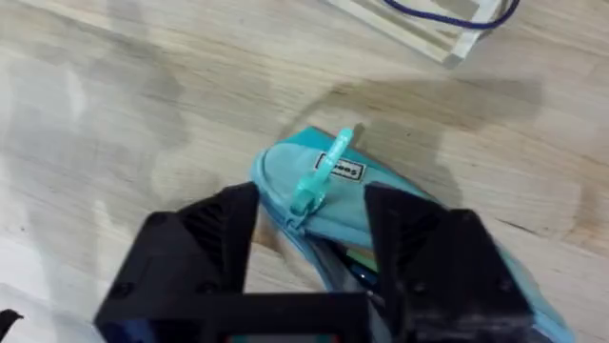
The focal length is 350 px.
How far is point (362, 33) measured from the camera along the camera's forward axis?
0.278 metres

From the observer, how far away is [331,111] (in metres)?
0.287

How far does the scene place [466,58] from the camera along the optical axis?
0.874ft

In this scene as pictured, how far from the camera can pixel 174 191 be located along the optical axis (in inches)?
12.43

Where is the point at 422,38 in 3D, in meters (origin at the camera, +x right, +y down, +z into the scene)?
(0.085, -0.095, 0.258)

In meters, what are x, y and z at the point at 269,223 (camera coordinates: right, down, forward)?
(-0.034, 0.050, 0.303)

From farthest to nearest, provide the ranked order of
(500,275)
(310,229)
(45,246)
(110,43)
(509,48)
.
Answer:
1. (45,246)
2. (110,43)
3. (509,48)
4. (310,229)
5. (500,275)

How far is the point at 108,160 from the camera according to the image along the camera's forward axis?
32.4 cm

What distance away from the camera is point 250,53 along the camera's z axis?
11.57 inches

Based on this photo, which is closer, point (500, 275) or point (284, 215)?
point (500, 275)

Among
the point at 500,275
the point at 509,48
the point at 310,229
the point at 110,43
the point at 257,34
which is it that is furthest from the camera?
the point at 110,43

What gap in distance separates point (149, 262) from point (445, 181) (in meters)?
0.228

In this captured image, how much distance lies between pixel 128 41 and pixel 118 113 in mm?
66

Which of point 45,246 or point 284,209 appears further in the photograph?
point 45,246

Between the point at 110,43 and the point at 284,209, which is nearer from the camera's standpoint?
the point at 284,209

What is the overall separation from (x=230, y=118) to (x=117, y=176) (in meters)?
0.124

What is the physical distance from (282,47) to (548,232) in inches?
10.06

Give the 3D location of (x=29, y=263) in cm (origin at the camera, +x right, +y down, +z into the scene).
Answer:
(-28.0, 9.7, 34.8)

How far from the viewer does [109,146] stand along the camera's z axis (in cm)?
32.3

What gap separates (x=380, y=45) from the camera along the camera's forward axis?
0.906ft

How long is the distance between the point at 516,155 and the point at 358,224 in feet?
0.484

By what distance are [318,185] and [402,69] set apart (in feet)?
0.434

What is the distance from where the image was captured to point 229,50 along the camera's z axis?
0.973 feet
